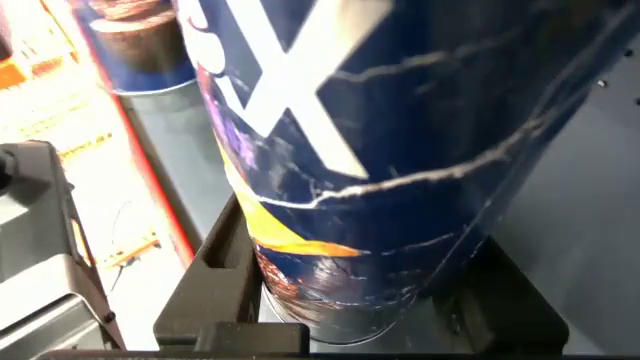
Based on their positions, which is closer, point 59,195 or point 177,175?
point 177,175

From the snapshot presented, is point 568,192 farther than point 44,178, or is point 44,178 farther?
point 44,178

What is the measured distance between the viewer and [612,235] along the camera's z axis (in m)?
0.195

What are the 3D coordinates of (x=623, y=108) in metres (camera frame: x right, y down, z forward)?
(0.231, -0.054, 0.245)

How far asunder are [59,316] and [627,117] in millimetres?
519

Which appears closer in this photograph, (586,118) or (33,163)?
(586,118)

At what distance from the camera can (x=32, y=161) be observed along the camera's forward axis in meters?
0.411

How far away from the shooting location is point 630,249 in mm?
189

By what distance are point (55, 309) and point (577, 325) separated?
0.414 meters

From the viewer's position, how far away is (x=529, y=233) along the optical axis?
0.197 m

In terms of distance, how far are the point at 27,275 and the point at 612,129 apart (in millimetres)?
533

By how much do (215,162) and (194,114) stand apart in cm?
5.7

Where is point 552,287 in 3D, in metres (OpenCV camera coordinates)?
(0.128, 0.059, 0.178)

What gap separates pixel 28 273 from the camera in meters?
0.322

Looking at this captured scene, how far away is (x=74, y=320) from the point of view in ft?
1.042

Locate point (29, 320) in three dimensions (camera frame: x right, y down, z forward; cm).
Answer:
(-26.9, 13.2, 30.2)

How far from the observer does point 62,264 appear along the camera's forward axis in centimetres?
32.9

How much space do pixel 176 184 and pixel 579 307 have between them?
0.825 feet

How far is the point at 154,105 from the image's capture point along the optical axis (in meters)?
0.274

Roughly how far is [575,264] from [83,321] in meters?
0.415

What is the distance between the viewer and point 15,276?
0.321 metres
